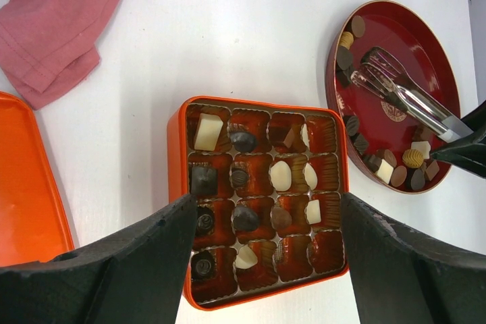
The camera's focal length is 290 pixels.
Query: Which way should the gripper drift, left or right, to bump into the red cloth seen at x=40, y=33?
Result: left
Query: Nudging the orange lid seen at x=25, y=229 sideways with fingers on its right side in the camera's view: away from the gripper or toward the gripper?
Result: away from the gripper
